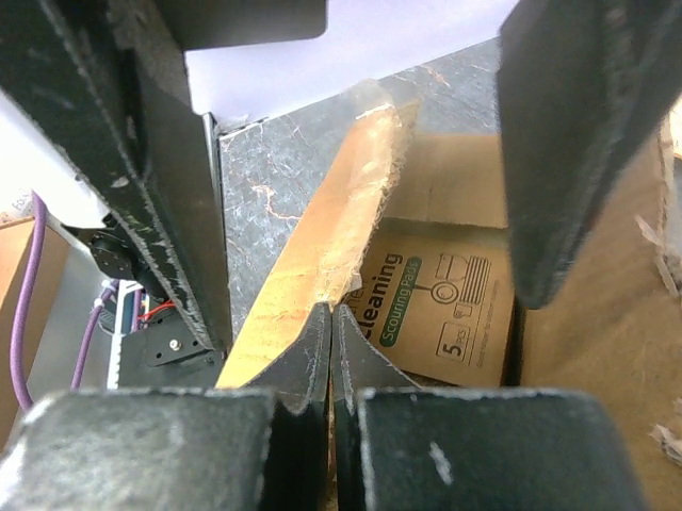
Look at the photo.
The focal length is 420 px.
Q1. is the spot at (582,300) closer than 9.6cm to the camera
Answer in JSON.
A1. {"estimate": false}

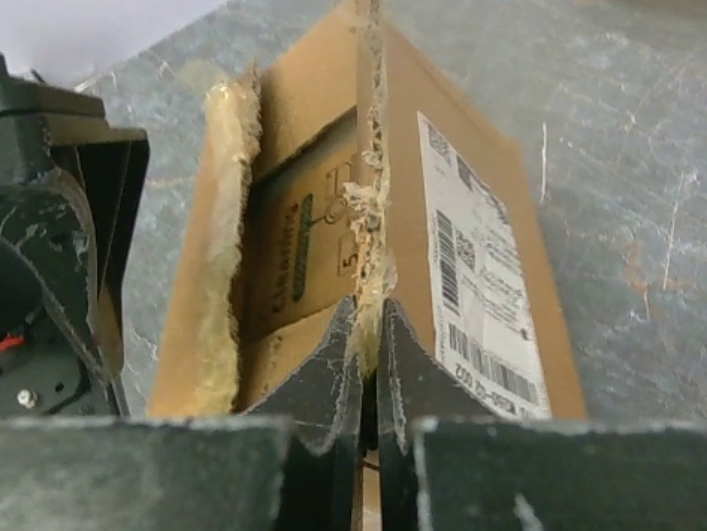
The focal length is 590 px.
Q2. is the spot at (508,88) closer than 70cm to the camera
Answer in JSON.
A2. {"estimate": true}

